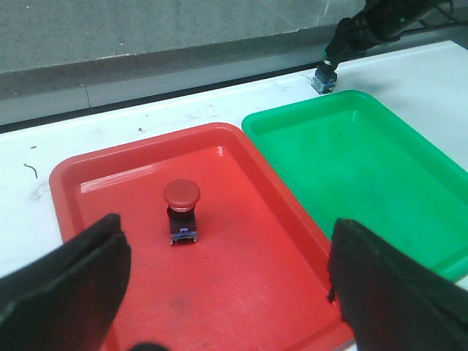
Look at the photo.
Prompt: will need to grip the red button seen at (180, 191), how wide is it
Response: about 3.8cm

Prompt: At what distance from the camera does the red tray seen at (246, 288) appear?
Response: about 38.5cm

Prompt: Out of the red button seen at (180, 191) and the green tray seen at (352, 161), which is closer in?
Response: the red button

